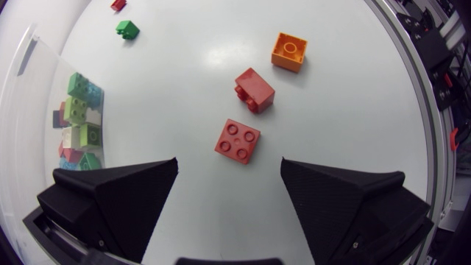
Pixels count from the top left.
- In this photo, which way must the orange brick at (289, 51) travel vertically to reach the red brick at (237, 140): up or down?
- down
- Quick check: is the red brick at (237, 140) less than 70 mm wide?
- yes
